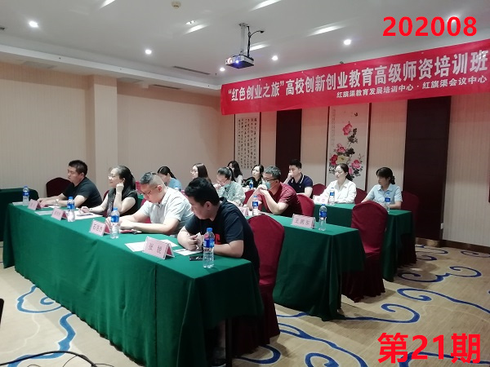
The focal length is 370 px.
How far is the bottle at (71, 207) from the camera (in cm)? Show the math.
Edge pixels: (70, 196), (70, 221)
Actual size ≈ 24.2 cm
Size in the image = 221 − 196 = 25 px
Distance = focal length × actual size ÷ size in the image = 370 × 24.2 ÷ 25 = 358.2 cm
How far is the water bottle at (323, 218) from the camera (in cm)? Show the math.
Edge pixels: (323, 203), (322, 230)
Actual size ≈ 24.2 cm
Size in the image = √((323 − 322)² + (230 − 203)²) = 27 px
Distance = focal length × actual size ÷ size in the image = 370 × 24.2 ÷ 27 = 331.6 cm
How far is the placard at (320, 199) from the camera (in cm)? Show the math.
Edge pixels: (313, 199), (328, 199)
Actual size ≈ 21.3 cm
Size in the image = 328 − 313 = 15 px
Distance = focal length × actual size ÷ size in the image = 370 × 21.3 ÷ 15 = 525.4 cm
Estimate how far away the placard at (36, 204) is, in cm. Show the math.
Edge pixels: (27, 207), (43, 207)
Actual size ≈ 17.4 cm
Size in the image = 43 − 27 = 16 px
Distance = focal length × actual size ÷ size in the image = 370 × 17.4 ÷ 16 = 402.4 cm
